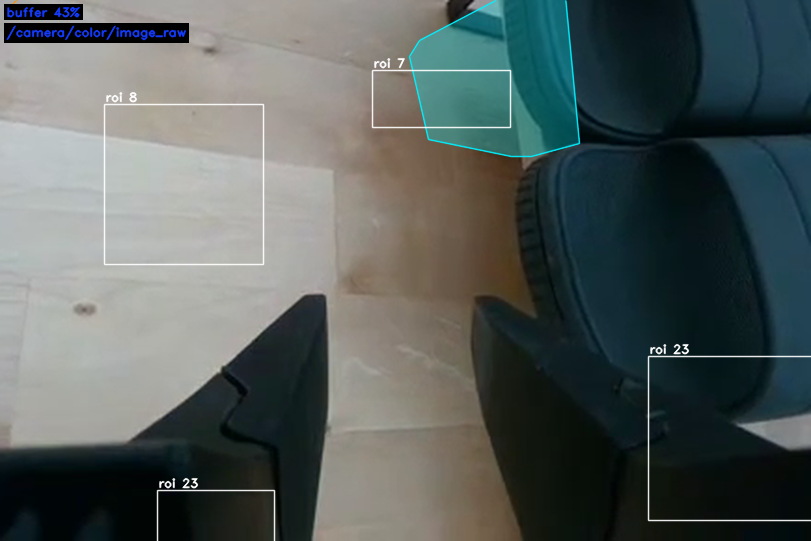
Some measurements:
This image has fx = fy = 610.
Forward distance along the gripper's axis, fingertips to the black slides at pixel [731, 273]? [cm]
About 6.6 cm.
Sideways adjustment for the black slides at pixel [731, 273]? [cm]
10.5 cm to the right.
